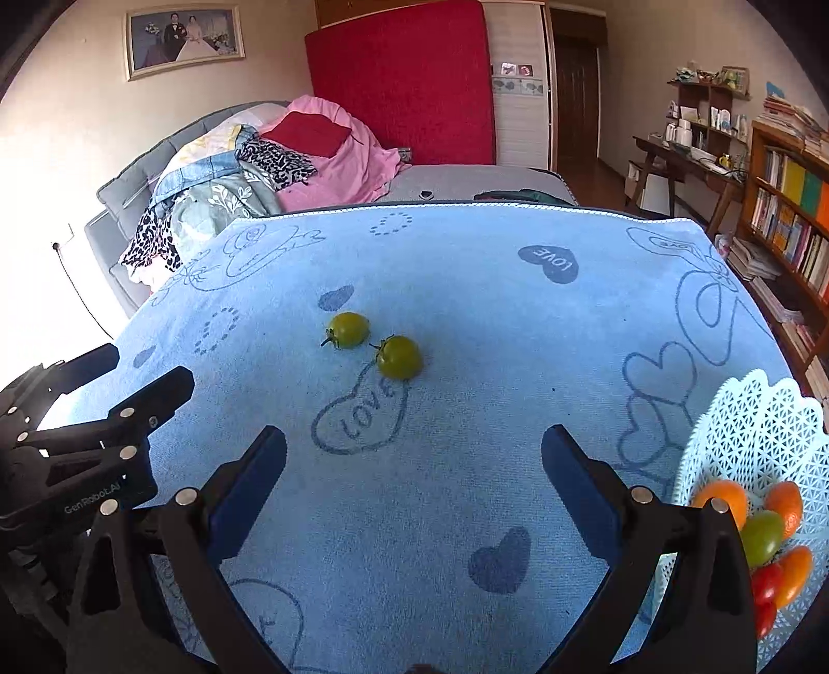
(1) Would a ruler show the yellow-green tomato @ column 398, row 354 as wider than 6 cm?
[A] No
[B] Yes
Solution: [A]
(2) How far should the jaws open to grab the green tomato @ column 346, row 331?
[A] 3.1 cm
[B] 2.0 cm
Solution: [A]
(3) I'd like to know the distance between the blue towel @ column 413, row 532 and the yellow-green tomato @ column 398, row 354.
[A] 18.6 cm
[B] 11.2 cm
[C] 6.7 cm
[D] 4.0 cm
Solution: [B]
